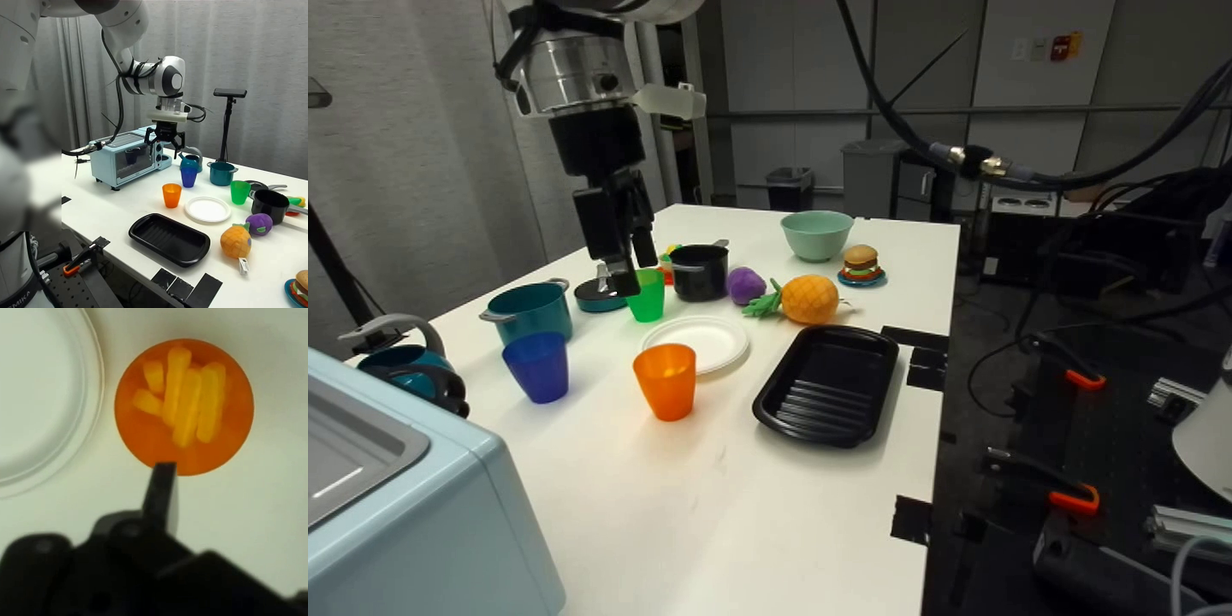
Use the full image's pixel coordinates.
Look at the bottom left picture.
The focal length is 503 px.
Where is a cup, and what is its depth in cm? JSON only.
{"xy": [144, 433], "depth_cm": 30.0}
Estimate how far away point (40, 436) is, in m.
0.360
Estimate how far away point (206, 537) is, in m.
0.389
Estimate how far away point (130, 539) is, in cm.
11.3
